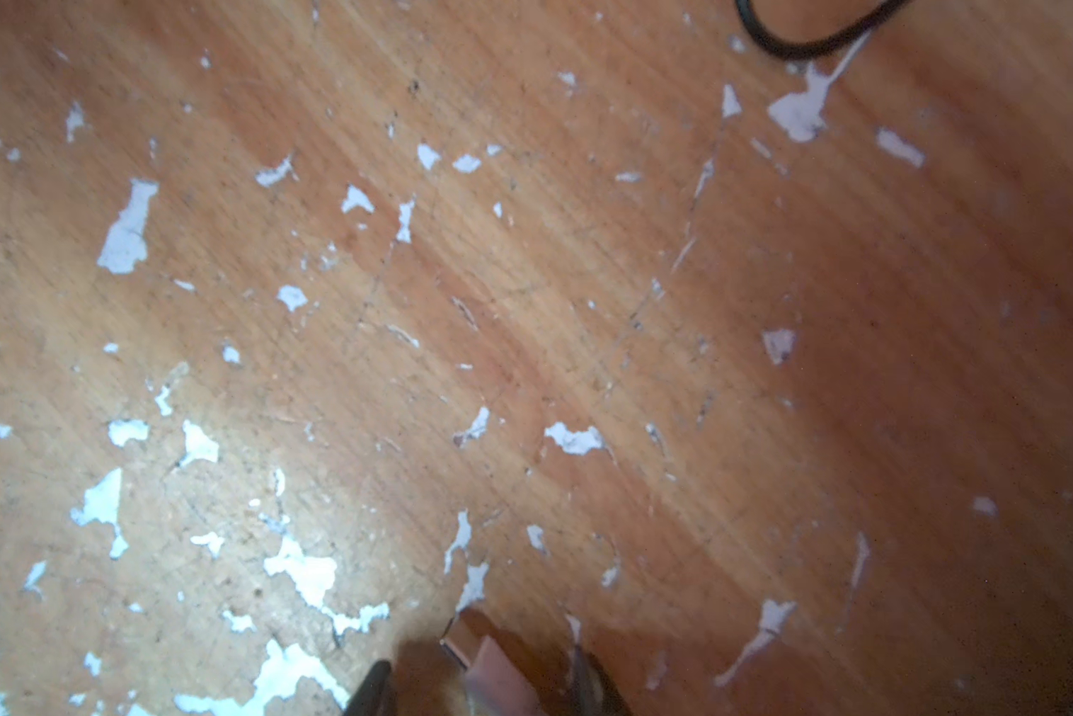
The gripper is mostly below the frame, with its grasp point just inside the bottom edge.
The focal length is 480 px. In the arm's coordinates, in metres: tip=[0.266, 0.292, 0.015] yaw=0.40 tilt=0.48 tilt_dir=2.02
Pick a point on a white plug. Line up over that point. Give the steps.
White plug: at (495, 678)
Where the gripper would land: (489, 676)
Gap right in the image ≈ 0.001 m
Gap up in the image ≈ 0.000 m
Image right, in the arm's axes = (cos(yaw), sin(yaw)) = (cos(0.40), sin(0.40)) = (0.921, 0.389)
Image up, in the arm's axes = (-sin(yaw), cos(yaw)) = (-0.389, 0.921)
Move = gap right × image right + gap up × image up = 0.001 × (0.921, 0.389) + 0.000 × (-0.389, 0.921) = (0.001, 0.000) m
Goal = tip + move = (0.266, 0.292) + (0.001, 0.000) = (0.267, 0.292) m
Distance to move = √(0.001² + 0.000²) = 0.001 m
Lined up before moving (within 0.02 m)? 0.001 < 0.02, so yes
